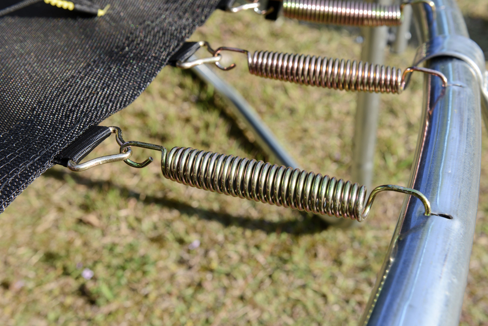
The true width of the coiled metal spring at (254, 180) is 21 mm.
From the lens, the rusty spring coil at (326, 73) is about 393 mm away.
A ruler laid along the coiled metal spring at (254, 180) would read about 189 mm.
